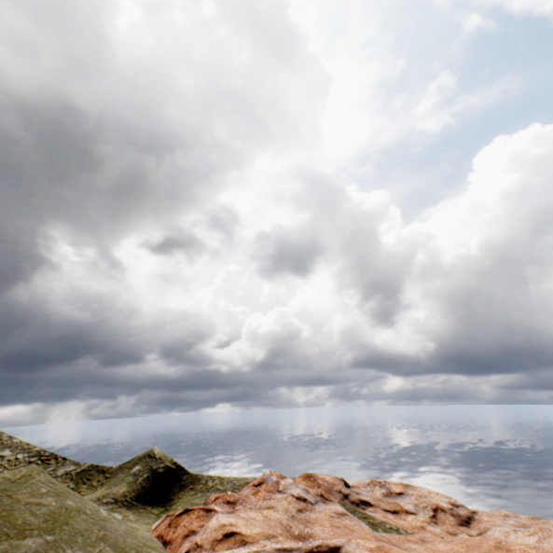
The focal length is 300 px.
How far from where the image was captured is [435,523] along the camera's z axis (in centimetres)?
3161

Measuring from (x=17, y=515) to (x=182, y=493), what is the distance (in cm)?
2056

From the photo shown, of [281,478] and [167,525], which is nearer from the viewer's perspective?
[167,525]

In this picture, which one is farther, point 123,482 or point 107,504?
point 123,482

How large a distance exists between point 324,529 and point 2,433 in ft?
145

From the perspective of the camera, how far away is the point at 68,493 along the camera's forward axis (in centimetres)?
1713

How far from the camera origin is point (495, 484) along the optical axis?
254 ft

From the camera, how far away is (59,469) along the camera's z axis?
117 feet

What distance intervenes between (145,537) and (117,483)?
16.6 meters

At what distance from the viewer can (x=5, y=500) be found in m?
14.7

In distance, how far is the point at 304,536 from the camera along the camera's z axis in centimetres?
2084

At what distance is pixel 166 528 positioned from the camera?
20171 millimetres

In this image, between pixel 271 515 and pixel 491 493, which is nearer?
pixel 271 515

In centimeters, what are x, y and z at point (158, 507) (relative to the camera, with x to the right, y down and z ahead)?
(-1161, 2268, 2938)

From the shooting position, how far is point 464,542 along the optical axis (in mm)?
26478

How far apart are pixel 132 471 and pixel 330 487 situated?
21.4 meters

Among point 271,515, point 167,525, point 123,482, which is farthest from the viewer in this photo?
point 123,482

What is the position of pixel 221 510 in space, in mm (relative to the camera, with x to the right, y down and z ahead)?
(-3893, 16560, 21205)

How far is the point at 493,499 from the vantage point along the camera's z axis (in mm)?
67821

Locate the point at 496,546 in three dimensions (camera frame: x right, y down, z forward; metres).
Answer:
(18.35, 22.57, 25.08)

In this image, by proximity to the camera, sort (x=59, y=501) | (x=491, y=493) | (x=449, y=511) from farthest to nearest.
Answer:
(x=491, y=493), (x=449, y=511), (x=59, y=501)

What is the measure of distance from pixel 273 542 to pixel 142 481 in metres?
21.0

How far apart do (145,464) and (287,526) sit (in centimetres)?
1994
